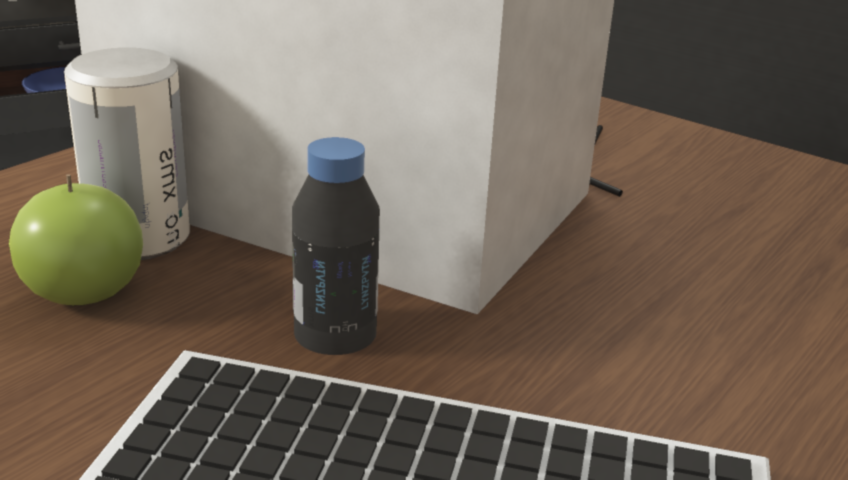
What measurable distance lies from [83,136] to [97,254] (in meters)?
0.086

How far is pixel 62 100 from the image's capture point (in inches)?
77.21

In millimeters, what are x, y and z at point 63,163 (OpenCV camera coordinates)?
(-276, -59, 762)

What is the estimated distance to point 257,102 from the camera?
612mm

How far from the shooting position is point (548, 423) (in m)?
0.483

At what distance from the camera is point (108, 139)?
0.593 meters

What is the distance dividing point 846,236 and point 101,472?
532 millimetres

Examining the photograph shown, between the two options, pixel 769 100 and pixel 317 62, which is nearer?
pixel 317 62

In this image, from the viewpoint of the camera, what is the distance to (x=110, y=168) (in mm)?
602

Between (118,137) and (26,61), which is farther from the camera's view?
(26,61)

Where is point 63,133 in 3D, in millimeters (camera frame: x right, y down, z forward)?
(-738, -218, 2040)

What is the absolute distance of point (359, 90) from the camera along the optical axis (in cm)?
57.3

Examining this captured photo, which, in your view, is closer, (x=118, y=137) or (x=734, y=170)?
(x=118, y=137)

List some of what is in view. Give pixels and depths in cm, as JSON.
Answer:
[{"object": "can", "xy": [132, 137], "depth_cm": 59.4}]

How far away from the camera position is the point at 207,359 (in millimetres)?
517

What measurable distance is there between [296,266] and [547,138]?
7.53 inches

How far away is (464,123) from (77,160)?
9.70 inches

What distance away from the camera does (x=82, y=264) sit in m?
0.551
